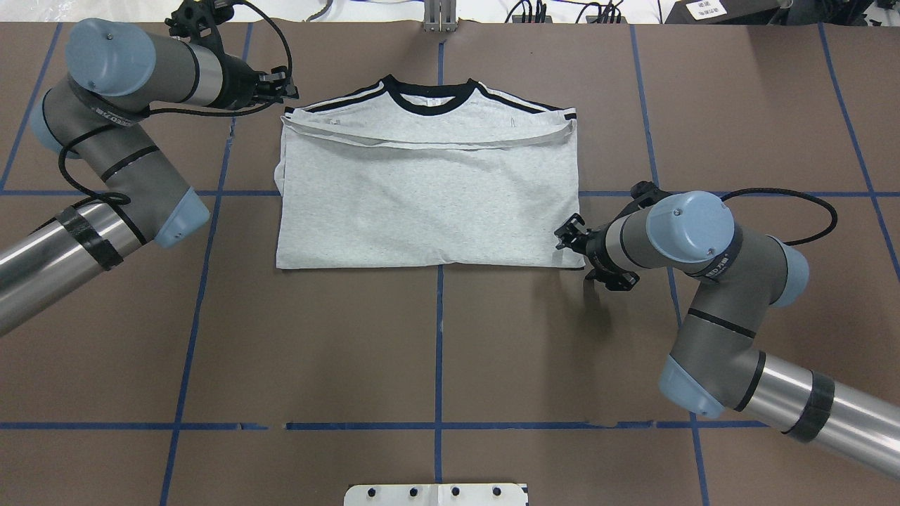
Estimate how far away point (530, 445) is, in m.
0.750
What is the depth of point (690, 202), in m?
0.516
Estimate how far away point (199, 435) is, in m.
0.750
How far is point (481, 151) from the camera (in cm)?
91.2
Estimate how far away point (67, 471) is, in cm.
72.8
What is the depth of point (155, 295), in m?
0.824
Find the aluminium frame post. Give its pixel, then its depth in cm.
(440, 15), 99.2 cm
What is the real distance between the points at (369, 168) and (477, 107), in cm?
24.6
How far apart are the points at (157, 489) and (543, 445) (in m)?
0.574
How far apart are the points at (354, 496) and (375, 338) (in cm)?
23.2
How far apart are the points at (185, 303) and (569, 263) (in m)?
0.653
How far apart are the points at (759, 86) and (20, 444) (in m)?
1.431
